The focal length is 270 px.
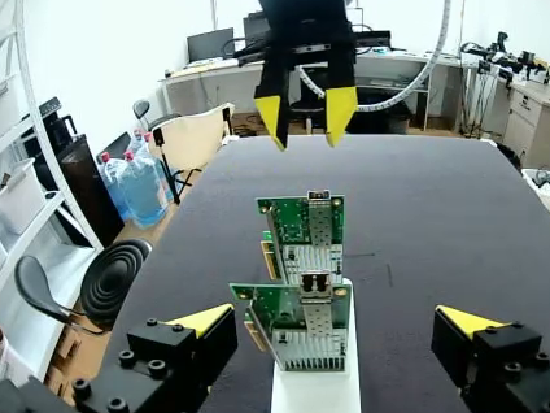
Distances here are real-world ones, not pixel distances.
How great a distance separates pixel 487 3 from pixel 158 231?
3589 mm

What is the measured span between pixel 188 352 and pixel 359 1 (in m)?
3.04

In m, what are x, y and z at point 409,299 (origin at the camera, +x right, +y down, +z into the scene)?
(0.146, 0.105, 0.265)

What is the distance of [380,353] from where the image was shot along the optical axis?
225 millimetres

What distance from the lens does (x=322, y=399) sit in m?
0.20

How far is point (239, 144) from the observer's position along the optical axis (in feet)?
2.12

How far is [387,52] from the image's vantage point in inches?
79.52

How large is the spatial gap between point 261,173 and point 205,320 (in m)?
0.44

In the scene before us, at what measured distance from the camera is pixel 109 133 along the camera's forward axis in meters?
1.98

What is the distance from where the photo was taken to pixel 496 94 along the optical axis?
5.229ft

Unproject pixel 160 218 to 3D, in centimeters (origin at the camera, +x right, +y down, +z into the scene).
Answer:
(-80.4, 8.1, 178.1)

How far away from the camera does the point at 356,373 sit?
20.9 centimetres

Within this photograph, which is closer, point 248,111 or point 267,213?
point 267,213

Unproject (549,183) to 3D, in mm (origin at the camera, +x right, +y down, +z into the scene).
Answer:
(1790, -167, 1116)

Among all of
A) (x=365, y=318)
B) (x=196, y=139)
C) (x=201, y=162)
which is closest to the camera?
(x=365, y=318)

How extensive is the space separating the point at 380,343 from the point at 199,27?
349.3 cm

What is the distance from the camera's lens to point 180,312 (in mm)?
304

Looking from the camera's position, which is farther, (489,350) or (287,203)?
(287,203)

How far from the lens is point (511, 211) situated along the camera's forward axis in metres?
0.33

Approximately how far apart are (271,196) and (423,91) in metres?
2.44

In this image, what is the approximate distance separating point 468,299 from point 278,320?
0.773 ft

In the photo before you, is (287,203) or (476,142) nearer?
(287,203)

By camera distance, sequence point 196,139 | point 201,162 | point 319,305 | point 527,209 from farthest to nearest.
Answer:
point 201,162
point 196,139
point 527,209
point 319,305
